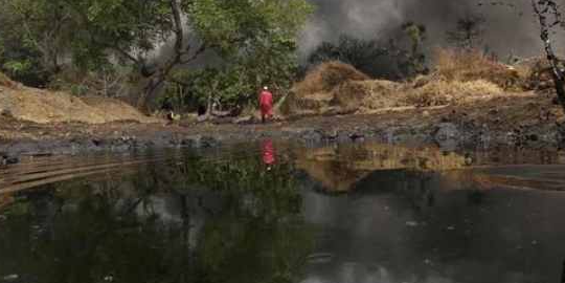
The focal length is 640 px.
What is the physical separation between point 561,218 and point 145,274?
9.96ft

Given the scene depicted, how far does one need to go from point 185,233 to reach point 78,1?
29873mm

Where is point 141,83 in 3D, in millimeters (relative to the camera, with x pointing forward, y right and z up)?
(35533, -7732, 3197)

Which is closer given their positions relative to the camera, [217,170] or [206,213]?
[206,213]

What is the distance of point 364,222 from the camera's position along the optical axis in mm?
5009

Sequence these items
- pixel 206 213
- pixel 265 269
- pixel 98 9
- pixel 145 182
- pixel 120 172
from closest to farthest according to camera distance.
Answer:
pixel 265 269 → pixel 206 213 → pixel 145 182 → pixel 120 172 → pixel 98 9

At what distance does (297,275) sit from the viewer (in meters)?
3.65

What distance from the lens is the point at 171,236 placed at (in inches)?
187

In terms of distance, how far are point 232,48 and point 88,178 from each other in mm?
22752

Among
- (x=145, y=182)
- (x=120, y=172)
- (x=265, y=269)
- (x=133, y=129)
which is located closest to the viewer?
(x=265, y=269)

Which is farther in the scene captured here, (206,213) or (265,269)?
(206,213)

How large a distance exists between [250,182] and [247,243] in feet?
10.3

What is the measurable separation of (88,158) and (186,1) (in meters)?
19.6

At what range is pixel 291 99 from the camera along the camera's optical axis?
3010 cm

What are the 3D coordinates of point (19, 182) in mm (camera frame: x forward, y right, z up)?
(8622, -3478, -545)

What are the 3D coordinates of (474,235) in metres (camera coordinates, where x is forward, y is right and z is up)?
(4.40, 1.32, -0.65)

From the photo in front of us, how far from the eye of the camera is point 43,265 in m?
4.16

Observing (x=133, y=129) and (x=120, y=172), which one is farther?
(x=133, y=129)

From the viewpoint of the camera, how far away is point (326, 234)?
467 centimetres

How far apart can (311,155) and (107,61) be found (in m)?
25.9

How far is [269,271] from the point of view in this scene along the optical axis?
3.75m

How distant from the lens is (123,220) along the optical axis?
5466 mm

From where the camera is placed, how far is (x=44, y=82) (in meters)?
41.6
